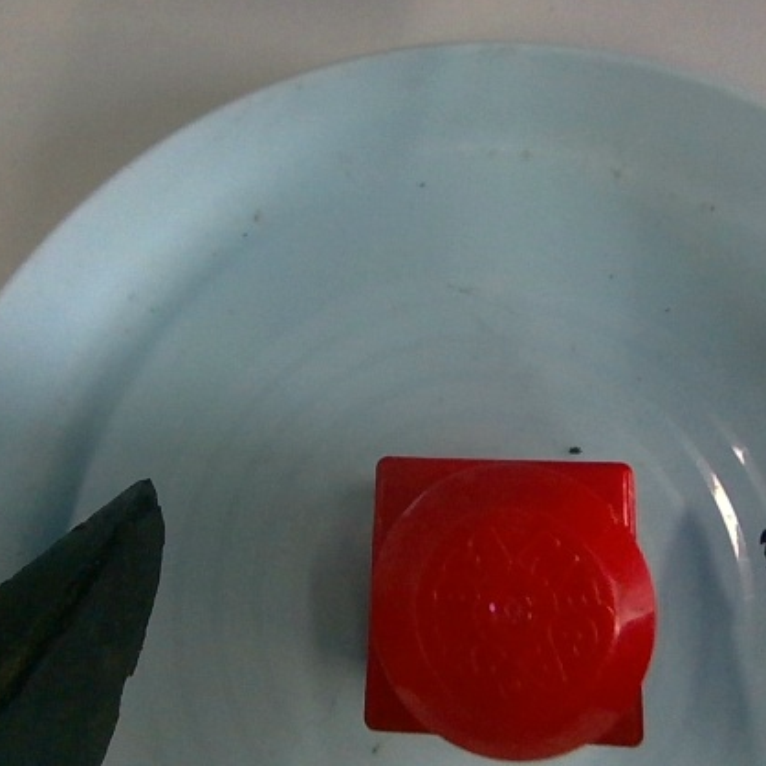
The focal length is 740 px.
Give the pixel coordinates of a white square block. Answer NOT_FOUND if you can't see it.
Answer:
NOT_FOUND
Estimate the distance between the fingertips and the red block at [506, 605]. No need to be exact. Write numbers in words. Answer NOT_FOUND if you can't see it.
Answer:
Three centimetres
